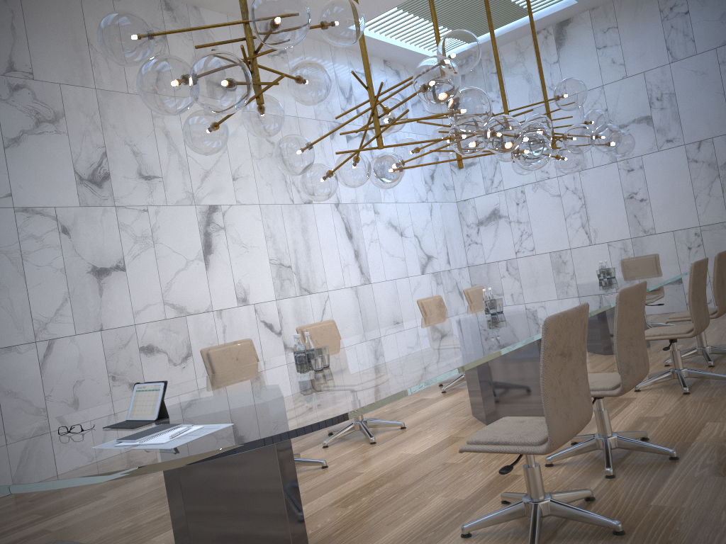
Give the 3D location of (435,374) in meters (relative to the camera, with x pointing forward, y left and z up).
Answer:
(2.61, -0.30, -0.43)

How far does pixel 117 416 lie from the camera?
2.99 m

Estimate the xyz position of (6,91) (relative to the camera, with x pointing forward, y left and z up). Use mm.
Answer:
(5856, 3325, 1681)

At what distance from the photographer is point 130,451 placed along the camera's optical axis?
211cm

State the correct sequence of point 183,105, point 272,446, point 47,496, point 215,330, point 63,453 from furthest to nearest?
point 215,330 > point 47,496 > point 183,105 > point 272,446 > point 63,453

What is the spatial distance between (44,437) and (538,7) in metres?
9.64

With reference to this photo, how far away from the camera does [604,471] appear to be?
350 centimetres

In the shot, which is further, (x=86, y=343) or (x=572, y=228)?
(x=572, y=228)

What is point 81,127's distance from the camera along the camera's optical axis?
6381 millimetres

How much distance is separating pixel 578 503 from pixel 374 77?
28.3 feet

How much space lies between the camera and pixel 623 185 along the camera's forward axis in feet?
33.0

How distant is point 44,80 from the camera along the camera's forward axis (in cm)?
615

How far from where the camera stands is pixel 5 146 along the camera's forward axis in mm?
5780

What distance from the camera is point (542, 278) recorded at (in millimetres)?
11052

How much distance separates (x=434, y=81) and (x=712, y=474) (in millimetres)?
2567

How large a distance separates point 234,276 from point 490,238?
5637mm

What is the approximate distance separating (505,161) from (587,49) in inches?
240

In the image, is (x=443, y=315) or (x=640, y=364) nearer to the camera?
(x=640, y=364)

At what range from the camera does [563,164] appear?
6.06 m

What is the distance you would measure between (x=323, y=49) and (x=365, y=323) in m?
4.20

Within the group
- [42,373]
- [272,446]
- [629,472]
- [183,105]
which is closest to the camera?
[272,446]

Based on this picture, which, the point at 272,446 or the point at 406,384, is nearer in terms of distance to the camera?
the point at 406,384

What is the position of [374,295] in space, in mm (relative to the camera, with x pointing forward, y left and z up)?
(9633, -179, -353)
